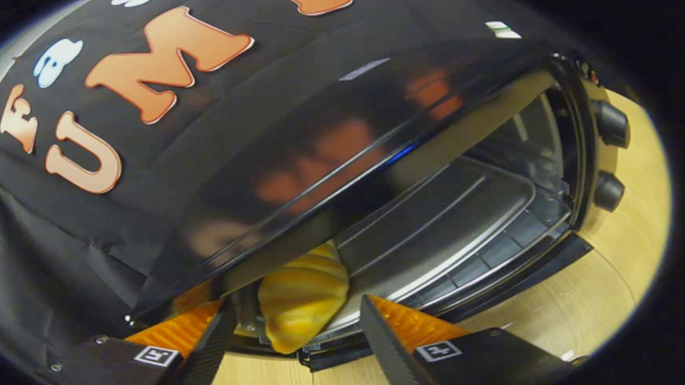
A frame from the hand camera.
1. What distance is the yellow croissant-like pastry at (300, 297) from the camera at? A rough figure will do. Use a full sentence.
The distance from the camera to the yellow croissant-like pastry at (300, 297) comes out to 0.17 m.
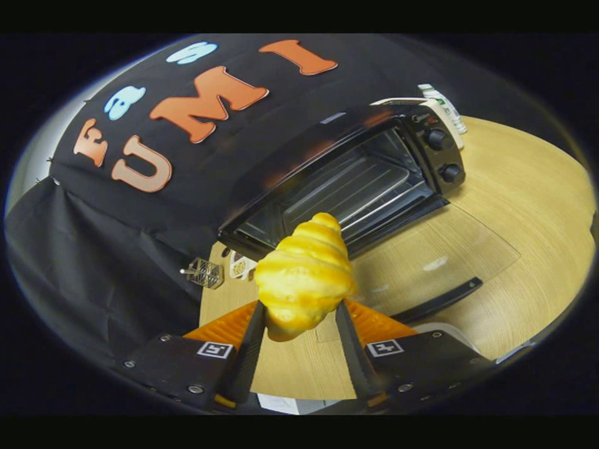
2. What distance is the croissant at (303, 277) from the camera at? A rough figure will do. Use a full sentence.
The distance from the camera to the croissant at (303, 277) comes out to 0.12 m.
